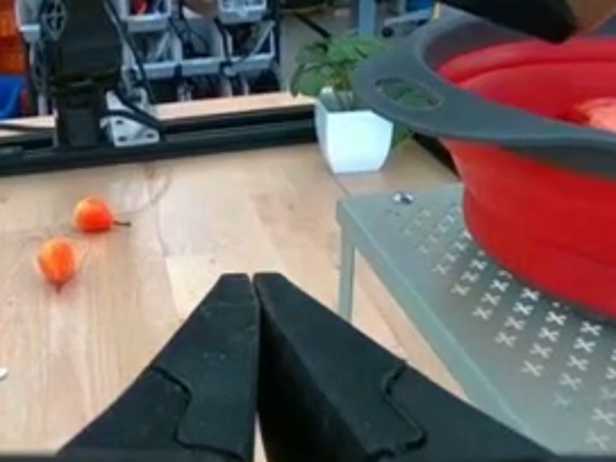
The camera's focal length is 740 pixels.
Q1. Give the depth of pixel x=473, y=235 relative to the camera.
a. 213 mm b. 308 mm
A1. b

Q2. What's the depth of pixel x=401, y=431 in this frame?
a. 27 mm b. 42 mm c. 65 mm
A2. c

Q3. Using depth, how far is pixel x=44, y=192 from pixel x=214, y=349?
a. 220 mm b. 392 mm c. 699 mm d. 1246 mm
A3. c

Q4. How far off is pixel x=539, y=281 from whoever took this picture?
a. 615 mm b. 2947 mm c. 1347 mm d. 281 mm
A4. d

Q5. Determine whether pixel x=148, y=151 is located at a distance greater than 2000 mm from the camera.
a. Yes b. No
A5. b

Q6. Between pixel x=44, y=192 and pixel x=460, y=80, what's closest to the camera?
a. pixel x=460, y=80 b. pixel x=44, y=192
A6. a

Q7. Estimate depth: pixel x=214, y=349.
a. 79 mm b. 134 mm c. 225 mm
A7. a

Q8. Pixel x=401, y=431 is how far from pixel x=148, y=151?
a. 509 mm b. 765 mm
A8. b

